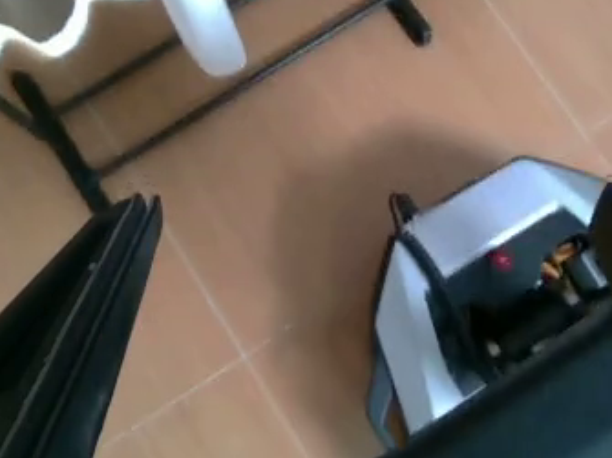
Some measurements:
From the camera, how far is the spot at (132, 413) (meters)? about 1.21 m
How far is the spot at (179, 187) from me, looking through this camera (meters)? about 1.28 m
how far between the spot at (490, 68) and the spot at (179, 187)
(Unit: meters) about 0.72 m
